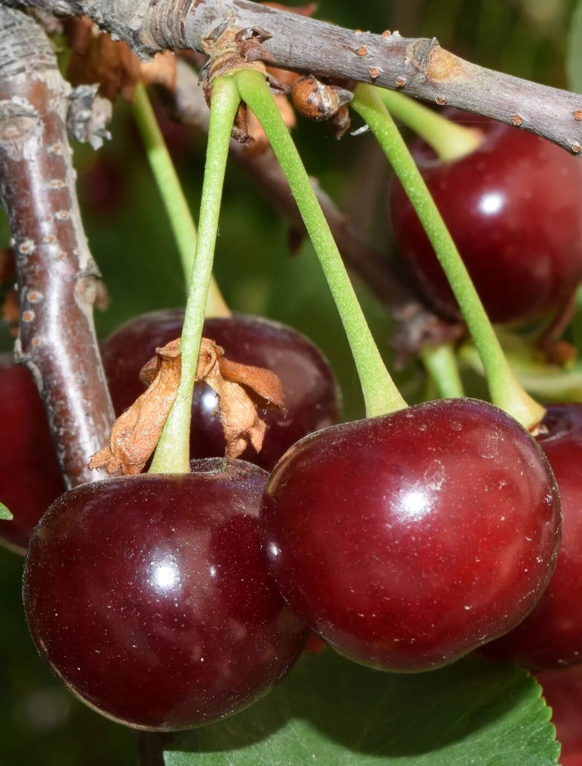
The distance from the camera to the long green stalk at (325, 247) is 11.7 cm.
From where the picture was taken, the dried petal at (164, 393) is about 12.1 cm away.
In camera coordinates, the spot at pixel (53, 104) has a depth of 14.1 cm.
